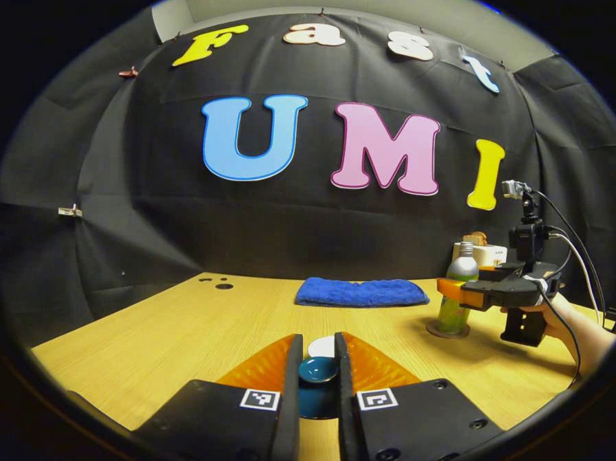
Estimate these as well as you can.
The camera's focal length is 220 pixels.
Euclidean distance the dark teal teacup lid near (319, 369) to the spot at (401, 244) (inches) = 26.5
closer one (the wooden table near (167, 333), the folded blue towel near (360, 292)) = wooden table
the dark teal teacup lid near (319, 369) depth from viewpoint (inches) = 3.3
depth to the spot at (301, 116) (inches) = 23.6
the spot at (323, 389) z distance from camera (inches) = 2.9
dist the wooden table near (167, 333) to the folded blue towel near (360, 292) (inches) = 18.6
